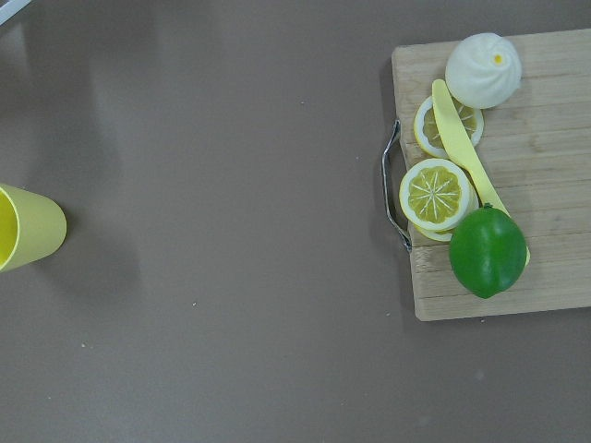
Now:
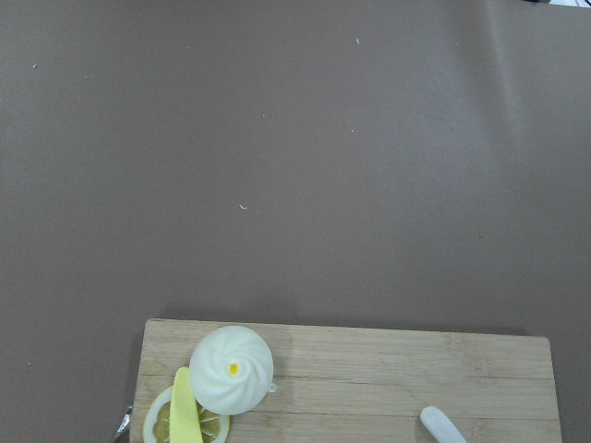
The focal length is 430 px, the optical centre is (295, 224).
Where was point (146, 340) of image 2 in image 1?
[399, 64]
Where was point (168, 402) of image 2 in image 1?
[430, 108]
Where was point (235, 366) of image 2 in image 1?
[498, 57]
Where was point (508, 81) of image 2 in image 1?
out of view
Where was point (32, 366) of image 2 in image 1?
[307, 104]
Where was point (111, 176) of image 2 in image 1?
out of view
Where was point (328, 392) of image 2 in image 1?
[562, 86]
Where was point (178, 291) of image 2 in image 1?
[409, 25]
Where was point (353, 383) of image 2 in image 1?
[583, 76]
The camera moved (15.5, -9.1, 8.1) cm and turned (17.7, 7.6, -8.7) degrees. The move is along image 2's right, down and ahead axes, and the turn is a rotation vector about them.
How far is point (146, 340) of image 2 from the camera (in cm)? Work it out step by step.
Match in image 1: (399, 64)
Lens distortion: small
Corrected for the turn = (399, 64) rotated by (-17.7, -7.6, 8.7) degrees = (347, 217)
Disparity in x = 347 - 146 = 201 px
Pixels from centre = 347 - 295 = 52 px
Depth = (focal length · move right - pixels from centre · move ahead) / disparity = (430 · 15.5 - 52 · 8.1) / 201 = (6665 - 421.2) / 201 = 6243.8 / 201 = 31.1 cm
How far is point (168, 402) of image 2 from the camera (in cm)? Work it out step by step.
Match in image 1: (430, 108)
Lens distortion: small
Corrected for the turn = (430, 108) rotated by (-17.7, -7.6, 8.7) degrees = (372, 261)
Disparity in x = 372 - 168 = 204 px
Pixels from centre = 372 - 295 = 77 px
Depth = (focal length · move right - pixels from centre · move ahead) / disparity = (430 · 15.5 - 77 · 8.1) / 204 = (6665 - 623.7) / 204 = 6041.3 / 204 = 29.6 cm
